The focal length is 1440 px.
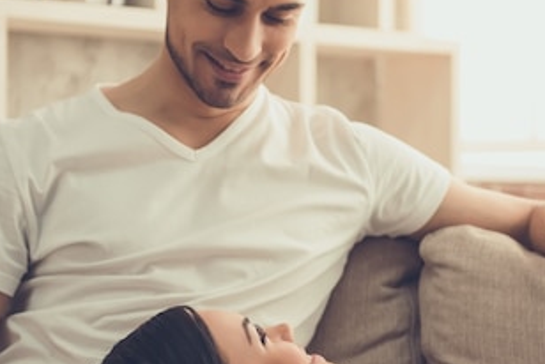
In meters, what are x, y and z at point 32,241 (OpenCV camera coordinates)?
(-0.33, 0.08, 1.99)

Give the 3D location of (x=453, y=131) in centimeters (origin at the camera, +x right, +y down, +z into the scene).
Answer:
(44, -12, 347)

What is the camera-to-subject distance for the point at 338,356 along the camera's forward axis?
209 cm

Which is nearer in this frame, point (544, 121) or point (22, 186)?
point (22, 186)

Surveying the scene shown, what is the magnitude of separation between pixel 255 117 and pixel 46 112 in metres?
0.30

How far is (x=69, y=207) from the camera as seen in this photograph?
1989 mm

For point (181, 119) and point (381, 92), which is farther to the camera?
point (381, 92)

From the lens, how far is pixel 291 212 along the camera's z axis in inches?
81.1

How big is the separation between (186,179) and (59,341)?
29 cm

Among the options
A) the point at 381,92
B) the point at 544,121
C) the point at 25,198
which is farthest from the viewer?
the point at 544,121

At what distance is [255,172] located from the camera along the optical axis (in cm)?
207

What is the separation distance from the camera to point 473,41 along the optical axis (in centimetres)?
441

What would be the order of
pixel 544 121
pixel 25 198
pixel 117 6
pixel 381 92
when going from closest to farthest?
pixel 25 198
pixel 117 6
pixel 381 92
pixel 544 121

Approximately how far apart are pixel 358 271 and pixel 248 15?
42cm

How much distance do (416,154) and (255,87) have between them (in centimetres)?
27

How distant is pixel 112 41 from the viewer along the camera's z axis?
319cm

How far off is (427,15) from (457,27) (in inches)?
4.0

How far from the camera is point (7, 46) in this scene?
3.09 meters

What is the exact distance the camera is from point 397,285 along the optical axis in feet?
7.03

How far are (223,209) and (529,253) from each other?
449 millimetres

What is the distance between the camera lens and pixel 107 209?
6.53ft

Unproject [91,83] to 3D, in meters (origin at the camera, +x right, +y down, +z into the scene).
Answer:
(-0.40, -0.21, 3.17)
